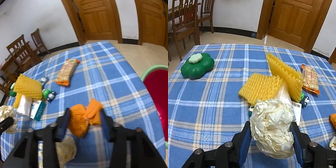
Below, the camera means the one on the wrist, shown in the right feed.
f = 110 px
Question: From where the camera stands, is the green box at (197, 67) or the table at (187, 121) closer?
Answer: That would be the table.

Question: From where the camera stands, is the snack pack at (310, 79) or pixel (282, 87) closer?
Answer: That would be pixel (282, 87).

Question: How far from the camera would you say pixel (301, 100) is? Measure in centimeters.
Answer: 20.0 centimeters or so.

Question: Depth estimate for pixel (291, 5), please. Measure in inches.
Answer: Pixel (291, 5) sits about 56.7 inches away.

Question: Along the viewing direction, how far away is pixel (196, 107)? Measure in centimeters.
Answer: It's roughly 18.9 centimeters from the lens.

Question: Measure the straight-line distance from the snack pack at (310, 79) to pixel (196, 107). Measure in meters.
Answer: Around 0.270 meters.

